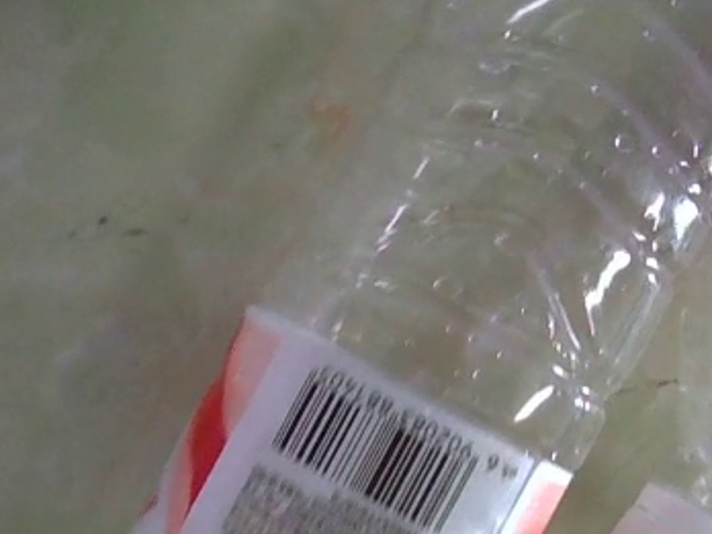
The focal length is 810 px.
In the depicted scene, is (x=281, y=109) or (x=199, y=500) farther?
(x=281, y=109)

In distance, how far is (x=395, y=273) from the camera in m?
0.12

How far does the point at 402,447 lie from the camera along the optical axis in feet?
0.38

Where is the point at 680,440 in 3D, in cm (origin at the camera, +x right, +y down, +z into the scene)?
(7.3, 3.9, 17.2)

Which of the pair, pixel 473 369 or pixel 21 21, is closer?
pixel 473 369

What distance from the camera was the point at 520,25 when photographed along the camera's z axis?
177mm

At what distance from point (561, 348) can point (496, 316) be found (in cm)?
1.3

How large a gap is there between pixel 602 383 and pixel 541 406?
0.01 metres

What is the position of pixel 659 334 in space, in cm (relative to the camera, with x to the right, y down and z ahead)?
(6.9, 1.5, 17.5)

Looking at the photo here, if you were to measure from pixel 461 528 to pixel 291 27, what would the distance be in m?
0.12

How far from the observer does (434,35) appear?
0.19 m

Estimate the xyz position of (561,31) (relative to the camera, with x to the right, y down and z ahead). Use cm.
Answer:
(4.3, -4.8, 16.8)

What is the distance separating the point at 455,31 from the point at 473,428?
0.337 ft

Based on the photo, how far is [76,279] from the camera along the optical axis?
0.18 meters

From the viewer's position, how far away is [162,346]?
180 millimetres

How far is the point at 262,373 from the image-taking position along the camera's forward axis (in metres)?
0.12

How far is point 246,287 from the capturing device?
0.18 m

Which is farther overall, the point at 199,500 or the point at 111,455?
the point at 111,455

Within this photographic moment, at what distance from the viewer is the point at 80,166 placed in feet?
0.61

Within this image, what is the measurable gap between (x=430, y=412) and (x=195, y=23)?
0.11m

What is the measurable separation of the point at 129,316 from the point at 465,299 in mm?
90
